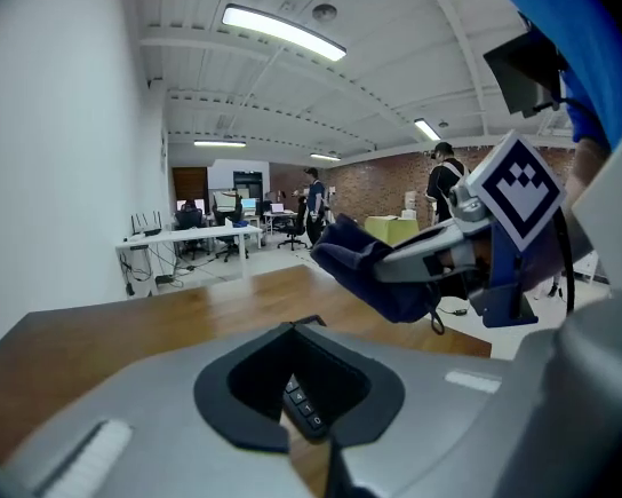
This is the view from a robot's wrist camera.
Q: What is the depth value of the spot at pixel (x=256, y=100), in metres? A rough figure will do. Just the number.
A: 2.1
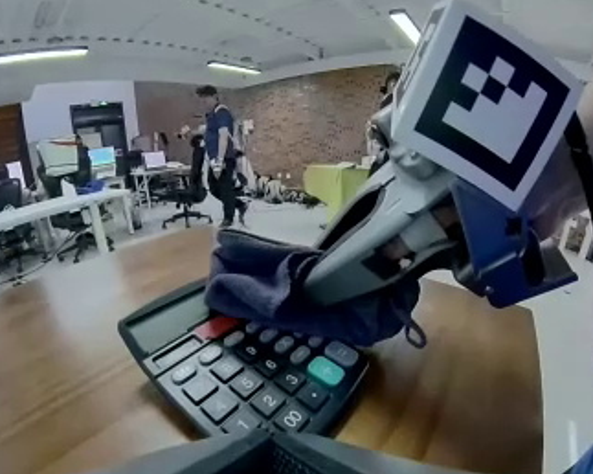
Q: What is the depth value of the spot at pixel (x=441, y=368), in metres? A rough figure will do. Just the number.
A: 0.2
